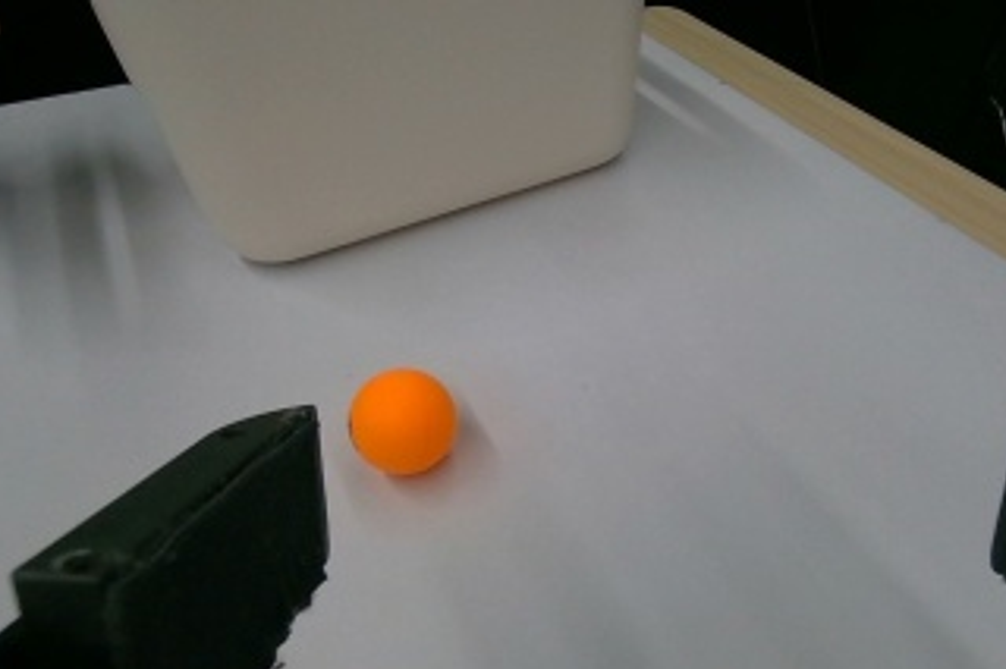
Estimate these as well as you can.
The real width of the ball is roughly 0.04 meters.
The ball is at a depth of 0.24 meters.
